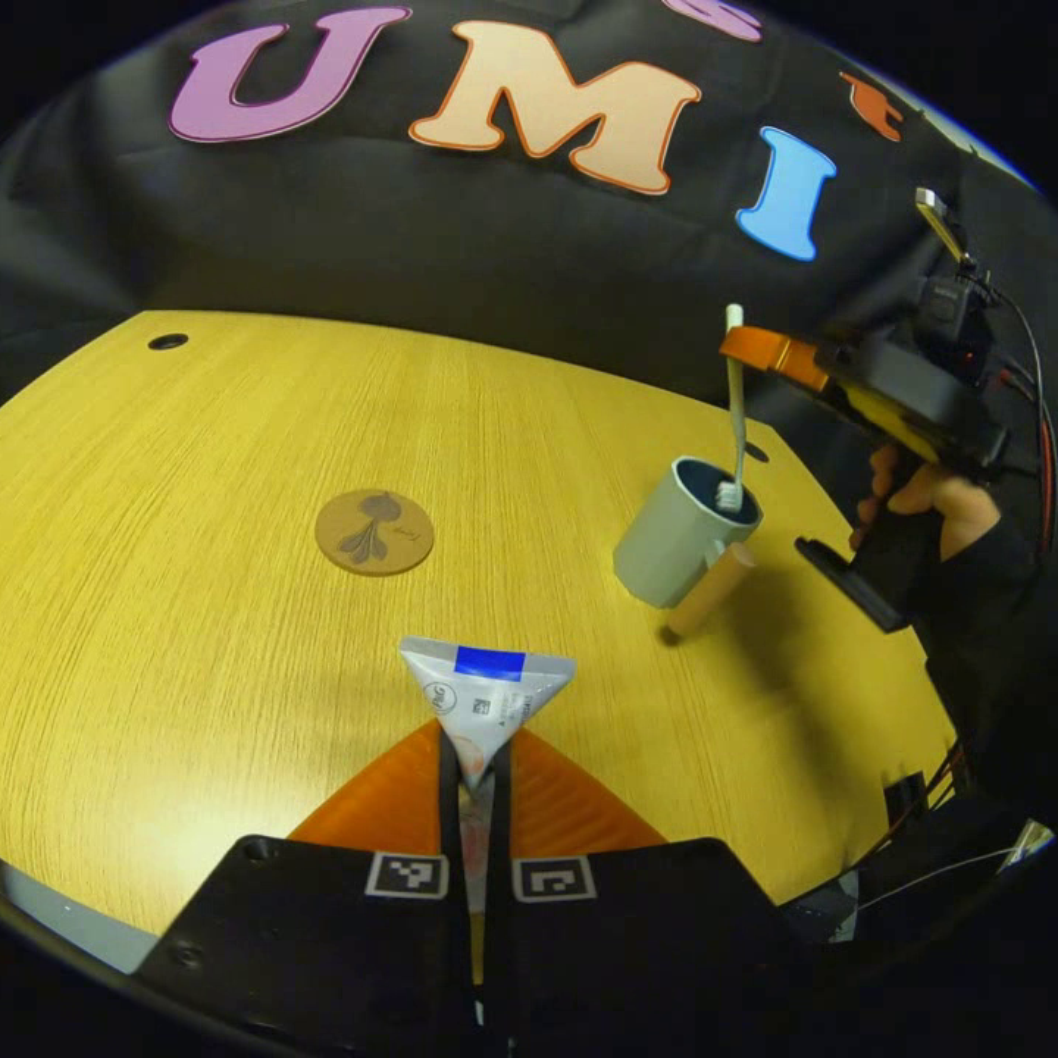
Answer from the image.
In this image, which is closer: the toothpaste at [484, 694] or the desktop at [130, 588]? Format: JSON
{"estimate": "toothpaste"}
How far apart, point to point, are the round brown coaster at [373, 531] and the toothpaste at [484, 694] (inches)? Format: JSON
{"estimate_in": 7.7}
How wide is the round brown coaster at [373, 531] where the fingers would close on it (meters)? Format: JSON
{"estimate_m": 0.079}
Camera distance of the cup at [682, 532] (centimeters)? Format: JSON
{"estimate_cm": 27.4}
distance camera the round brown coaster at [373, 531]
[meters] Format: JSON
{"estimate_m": 0.302}
